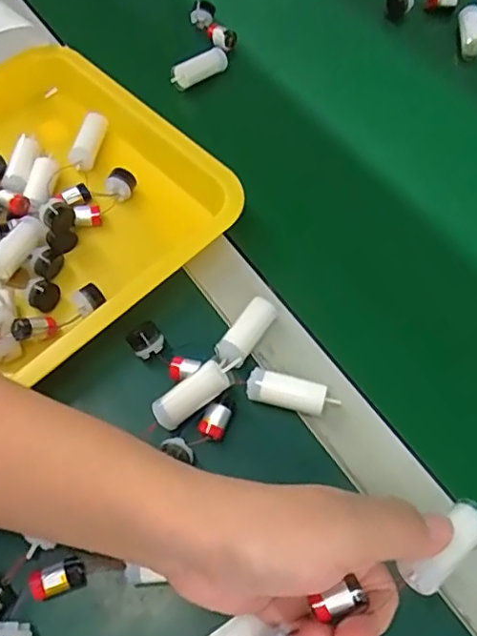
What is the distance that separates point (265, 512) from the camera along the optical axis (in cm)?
25.5

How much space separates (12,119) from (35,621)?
0.393m

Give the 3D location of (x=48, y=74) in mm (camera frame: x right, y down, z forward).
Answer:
(-169, -216, 505)

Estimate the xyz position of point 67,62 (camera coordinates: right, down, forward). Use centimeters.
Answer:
(-15.0, -22.4, 49.8)

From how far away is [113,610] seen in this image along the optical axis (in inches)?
12.83

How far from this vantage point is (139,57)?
4.368ft

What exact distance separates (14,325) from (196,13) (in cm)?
36.5

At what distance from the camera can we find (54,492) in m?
0.269

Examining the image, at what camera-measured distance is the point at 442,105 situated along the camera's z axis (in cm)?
56.8

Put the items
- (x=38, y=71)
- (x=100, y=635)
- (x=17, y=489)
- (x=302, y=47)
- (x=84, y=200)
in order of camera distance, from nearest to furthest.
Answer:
1. (x=17, y=489)
2. (x=100, y=635)
3. (x=84, y=200)
4. (x=38, y=71)
5. (x=302, y=47)

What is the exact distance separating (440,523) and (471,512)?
3.4 cm

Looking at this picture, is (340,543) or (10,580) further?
(10,580)

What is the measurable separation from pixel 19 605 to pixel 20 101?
39.9cm

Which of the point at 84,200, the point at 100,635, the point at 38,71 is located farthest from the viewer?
the point at 38,71

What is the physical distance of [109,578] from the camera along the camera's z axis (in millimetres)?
331

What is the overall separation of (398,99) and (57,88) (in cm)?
32.1

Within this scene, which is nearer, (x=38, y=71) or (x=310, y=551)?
(x=310, y=551)

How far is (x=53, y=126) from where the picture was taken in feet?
1.684

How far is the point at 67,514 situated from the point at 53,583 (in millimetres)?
71

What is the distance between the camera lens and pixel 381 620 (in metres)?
0.285

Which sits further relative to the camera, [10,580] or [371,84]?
[371,84]

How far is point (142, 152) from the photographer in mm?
454

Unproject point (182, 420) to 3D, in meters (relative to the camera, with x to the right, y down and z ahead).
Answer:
(-0.035, 0.064, 0.364)
